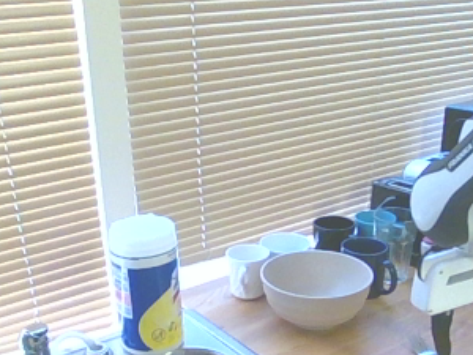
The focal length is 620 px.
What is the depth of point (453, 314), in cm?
85.2
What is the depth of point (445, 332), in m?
0.86
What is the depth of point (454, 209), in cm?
65.9
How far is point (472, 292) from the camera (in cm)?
83.9
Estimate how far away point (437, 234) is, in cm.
69.5
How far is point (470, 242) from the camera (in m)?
0.70
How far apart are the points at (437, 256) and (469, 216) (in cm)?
15.2
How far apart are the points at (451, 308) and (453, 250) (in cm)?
8.5
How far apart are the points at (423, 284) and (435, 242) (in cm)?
12.3
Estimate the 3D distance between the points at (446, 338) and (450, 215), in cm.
26.5
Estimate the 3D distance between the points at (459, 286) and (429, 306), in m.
0.05
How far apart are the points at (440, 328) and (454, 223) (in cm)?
24.2
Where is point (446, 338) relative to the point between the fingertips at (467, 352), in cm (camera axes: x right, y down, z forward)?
-4.9, -2.6, -4.3
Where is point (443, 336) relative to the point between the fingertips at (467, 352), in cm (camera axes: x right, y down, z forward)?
-5.4, -2.9, -4.5
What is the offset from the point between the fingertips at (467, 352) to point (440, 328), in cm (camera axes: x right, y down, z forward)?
-5.9, -4.0, -4.6
